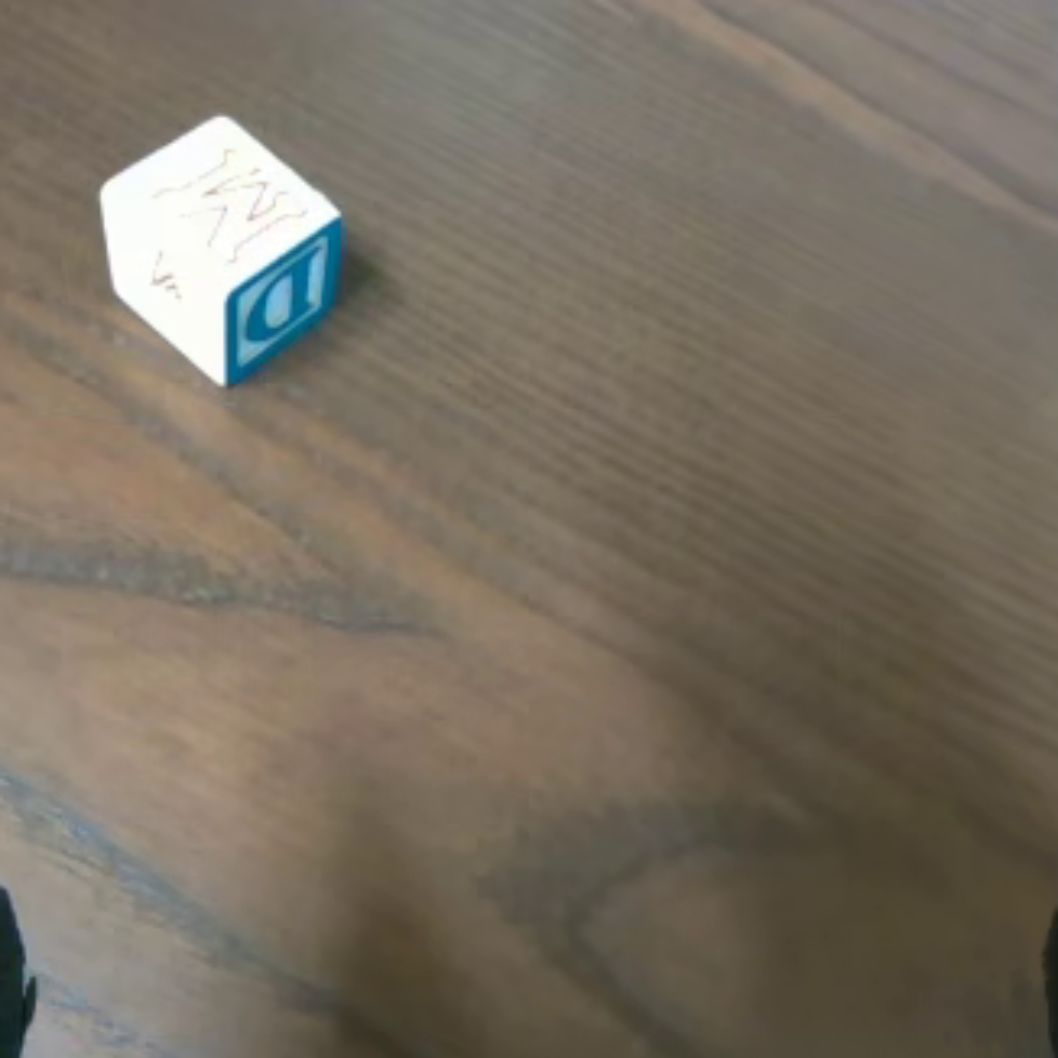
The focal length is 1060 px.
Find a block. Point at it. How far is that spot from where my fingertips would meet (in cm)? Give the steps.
Where the fingertips would meet: pixel (517, 959), depth ≈ 9.5 cm
Block: pixel (222, 232), depth ≈ 17.7 cm
Forward = object depth − fingertip depth = 17.7 − 9.5 = 8.2 cm
Right of the fingertips ≈ -5.0 cm
Down from the fingertips ≈ -9.2 cm
Straight-line distance = √(forward² + right² + down²) = √(8.2² + (-5.0)² + (-9.2)²) = 13.3 cm
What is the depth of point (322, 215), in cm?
18.2
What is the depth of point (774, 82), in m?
0.278
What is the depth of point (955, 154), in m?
0.285
